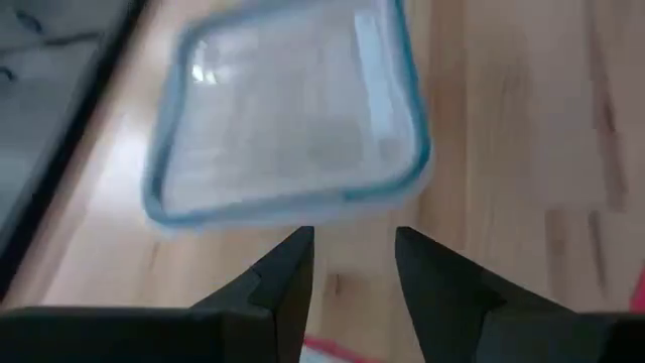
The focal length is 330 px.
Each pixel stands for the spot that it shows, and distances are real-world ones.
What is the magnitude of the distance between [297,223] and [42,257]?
26.9 cm

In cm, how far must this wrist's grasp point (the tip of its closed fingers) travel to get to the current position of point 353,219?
12.8

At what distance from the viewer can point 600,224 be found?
7.47 inches

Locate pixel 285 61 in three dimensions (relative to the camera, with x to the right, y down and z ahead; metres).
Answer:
(-0.039, -0.122, 0.322)

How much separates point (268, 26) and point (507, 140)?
26.7 cm

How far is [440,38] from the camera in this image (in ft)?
0.918

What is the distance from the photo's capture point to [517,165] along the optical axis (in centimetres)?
21.8

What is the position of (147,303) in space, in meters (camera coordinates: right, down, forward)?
(-0.143, 0.096, 0.261)

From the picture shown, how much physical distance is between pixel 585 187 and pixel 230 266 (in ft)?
0.813

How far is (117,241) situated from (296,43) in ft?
0.836

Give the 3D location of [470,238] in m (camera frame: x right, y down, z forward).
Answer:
(0.093, 0.034, 0.208)

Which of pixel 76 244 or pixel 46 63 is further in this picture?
pixel 46 63

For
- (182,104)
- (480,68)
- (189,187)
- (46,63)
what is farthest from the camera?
(46,63)

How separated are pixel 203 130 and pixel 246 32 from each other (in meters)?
0.127

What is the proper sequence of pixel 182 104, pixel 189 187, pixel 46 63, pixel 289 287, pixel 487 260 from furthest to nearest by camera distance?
1. pixel 46 63
2. pixel 182 104
3. pixel 189 187
4. pixel 487 260
5. pixel 289 287

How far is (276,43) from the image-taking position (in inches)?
13.24

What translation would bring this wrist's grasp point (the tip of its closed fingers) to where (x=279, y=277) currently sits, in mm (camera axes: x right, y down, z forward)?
(-20, 1, -40)

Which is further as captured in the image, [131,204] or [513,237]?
[131,204]

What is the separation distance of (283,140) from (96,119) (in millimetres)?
259

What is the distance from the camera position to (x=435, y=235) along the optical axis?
216 millimetres

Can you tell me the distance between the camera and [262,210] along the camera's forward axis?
0.862 ft

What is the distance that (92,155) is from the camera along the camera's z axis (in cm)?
35.7

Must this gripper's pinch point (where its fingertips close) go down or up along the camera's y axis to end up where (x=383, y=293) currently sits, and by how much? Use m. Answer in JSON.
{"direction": "down", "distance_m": 0.052}

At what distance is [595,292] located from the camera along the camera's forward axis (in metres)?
0.178

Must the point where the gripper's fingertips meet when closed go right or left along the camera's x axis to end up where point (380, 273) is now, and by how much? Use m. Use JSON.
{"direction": "right", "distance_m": 0.027}

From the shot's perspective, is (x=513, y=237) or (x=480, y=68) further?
(x=480, y=68)

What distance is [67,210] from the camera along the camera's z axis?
0.335m
